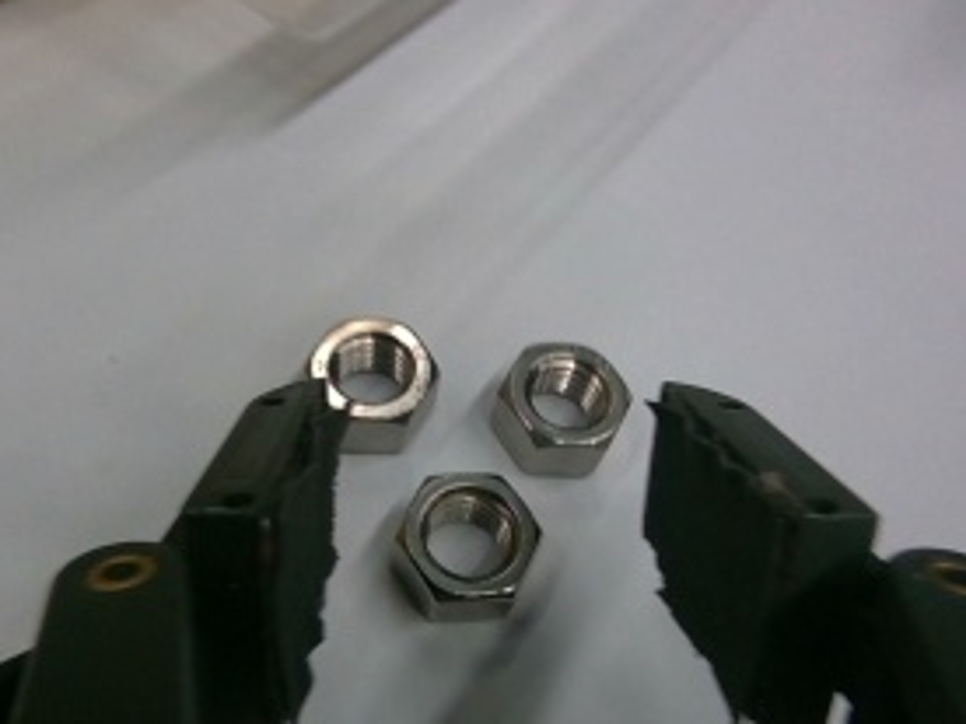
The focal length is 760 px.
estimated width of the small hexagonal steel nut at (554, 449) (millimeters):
20
